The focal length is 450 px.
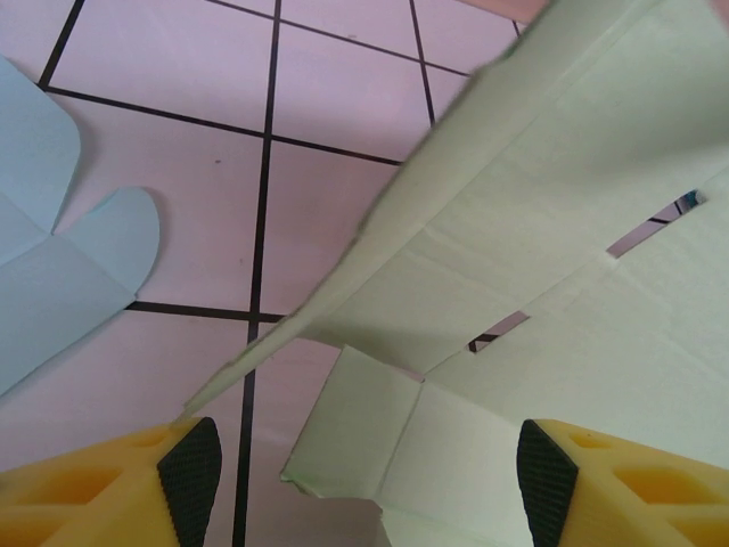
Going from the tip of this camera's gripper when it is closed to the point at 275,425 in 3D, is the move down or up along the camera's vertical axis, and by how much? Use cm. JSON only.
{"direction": "down", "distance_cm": 2.0}

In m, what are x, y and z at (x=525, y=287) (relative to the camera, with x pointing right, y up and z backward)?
(0.038, -0.003, -0.104)

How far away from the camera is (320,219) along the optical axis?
21.4 centimetres

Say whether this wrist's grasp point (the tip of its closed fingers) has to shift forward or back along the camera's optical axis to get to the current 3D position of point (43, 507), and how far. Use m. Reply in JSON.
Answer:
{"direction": "back", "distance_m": 0.034}

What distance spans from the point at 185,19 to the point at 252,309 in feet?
0.587

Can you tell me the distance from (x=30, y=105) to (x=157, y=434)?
162mm

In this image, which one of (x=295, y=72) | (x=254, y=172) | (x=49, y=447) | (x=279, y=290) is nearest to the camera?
(x=49, y=447)

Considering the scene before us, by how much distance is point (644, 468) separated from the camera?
70 mm

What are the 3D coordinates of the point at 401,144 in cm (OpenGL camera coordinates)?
(2.3, 7.6, -25.9)

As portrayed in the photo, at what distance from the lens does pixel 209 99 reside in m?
0.227

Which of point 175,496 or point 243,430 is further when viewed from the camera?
point 243,430

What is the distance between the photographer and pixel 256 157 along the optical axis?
0.720 ft

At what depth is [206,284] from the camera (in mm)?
180

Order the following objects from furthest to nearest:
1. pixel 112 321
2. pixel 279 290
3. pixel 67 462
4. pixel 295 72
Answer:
pixel 295 72, pixel 279 290, pixel 112 321, pixel 67 462

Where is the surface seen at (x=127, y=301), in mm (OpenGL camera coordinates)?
(-87, -9, -165)

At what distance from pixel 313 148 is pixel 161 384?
13.8 cm

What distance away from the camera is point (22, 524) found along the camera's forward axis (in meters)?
0.059

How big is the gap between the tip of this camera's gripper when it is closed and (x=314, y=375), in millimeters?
86

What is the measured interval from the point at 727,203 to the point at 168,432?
116 mm

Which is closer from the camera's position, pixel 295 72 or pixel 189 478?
pixel 189 478

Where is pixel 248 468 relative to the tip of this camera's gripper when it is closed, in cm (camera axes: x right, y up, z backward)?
(-4.0, -3.2, -5.9)

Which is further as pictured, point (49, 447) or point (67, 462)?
point (49, 447)

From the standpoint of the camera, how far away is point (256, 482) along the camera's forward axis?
152 mm

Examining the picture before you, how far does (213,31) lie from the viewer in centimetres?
25.2

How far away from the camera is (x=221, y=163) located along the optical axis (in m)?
0.211

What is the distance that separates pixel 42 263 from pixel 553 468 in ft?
0.576

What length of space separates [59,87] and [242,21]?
11.3cm
